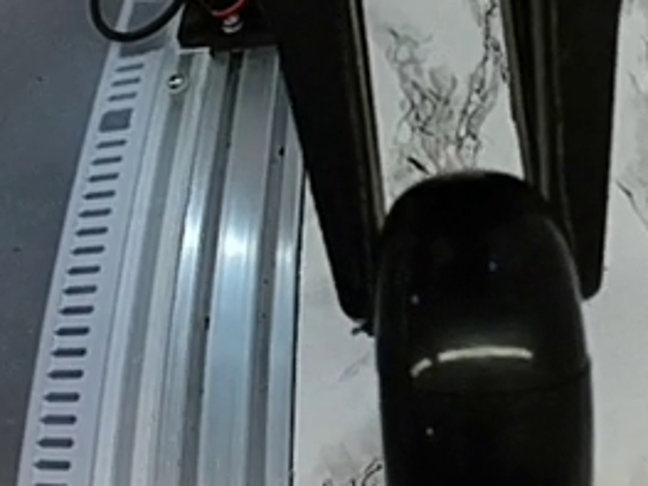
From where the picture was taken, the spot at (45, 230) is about 17 in away.
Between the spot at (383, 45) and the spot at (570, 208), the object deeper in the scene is the spot at (383, 45).
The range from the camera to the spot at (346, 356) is 14 in.
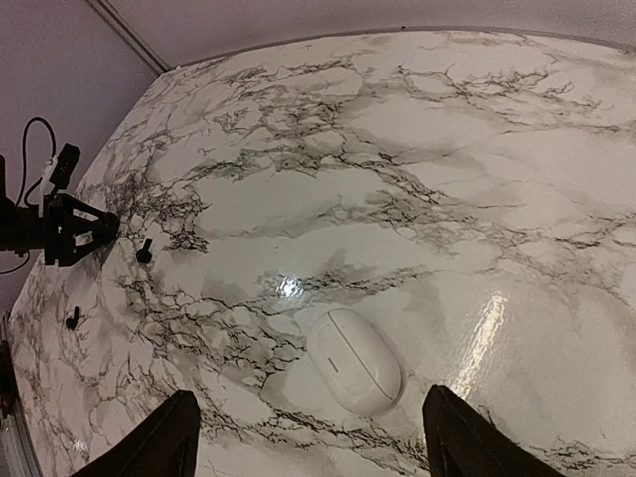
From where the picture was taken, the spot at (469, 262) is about 8 in away.
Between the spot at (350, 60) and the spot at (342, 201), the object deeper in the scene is the spot at (350, 60).
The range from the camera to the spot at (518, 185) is 8 in.
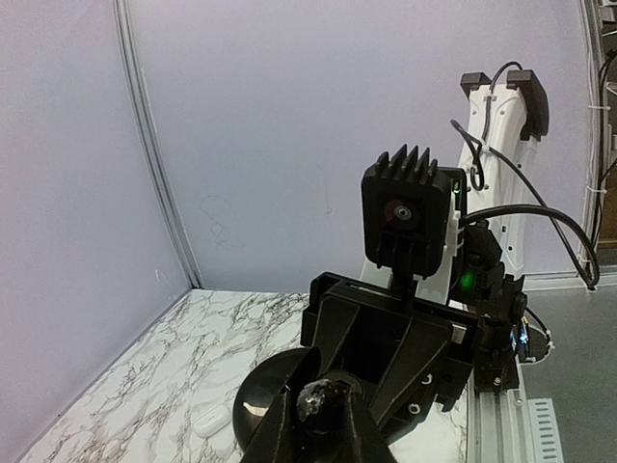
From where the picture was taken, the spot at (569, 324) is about 17 in away.
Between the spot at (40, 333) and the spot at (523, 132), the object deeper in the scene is the spot at (40, 333).
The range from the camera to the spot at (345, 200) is 27 in.
